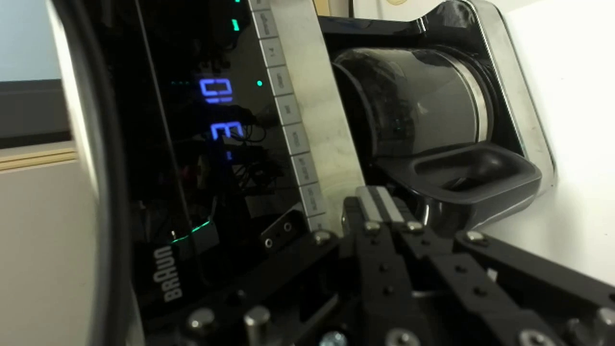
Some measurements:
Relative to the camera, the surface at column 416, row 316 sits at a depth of 78 millimeters.
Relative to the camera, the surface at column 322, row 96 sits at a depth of 200 millimeters.
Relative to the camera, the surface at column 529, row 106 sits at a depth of 319 millimeters.
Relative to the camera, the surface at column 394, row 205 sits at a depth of 150 millimeters.
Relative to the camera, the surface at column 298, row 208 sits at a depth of 177 millimeters.
